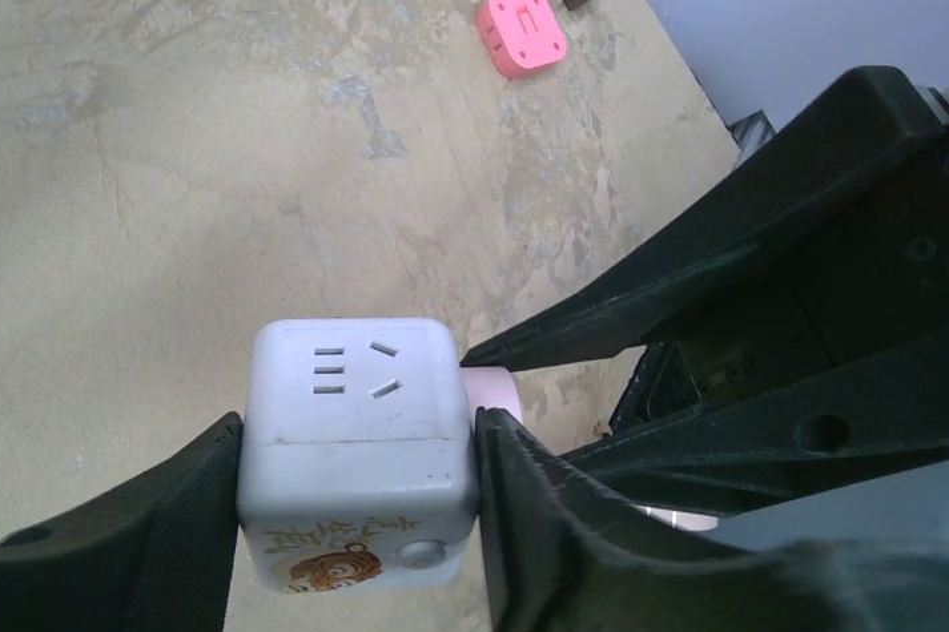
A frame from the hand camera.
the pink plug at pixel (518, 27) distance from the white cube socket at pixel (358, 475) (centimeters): 37.9
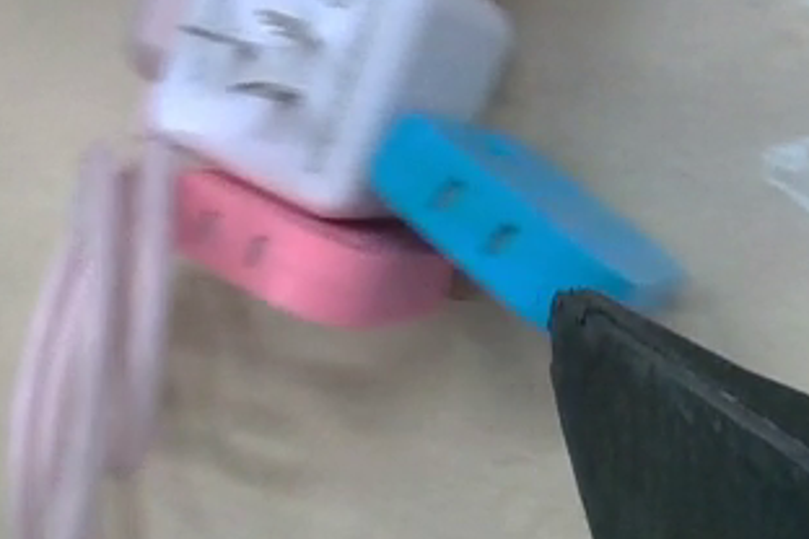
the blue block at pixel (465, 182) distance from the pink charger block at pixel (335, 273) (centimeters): 3.3
